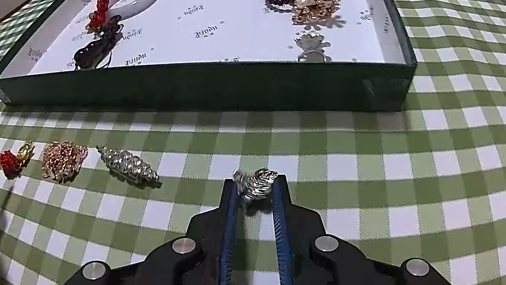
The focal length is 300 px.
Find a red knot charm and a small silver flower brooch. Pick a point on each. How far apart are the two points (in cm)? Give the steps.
Red knot charm: pixel (9, 161), depth ≈ 15.2 cm
Small silver flower brooch: pixel (257, 183), depth ≈ 13.2 cm
Difference in the image plane ≈ 17.2 cm
Depth difference = 15.2 - 13.2 = 2.0 cm
Total distance = sqrt(difference in the image plane^2 + depth difference^2) = sqrt(17.2^2 + 2.0^2) = 17.3 cm
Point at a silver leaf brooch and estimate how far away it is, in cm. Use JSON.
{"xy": [128, 170], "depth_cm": 14.2}
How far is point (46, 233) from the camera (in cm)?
12.9
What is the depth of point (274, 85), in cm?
14.8
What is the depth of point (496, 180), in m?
0.115
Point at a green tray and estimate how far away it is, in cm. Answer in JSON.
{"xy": [202, 92], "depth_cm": 16.0}
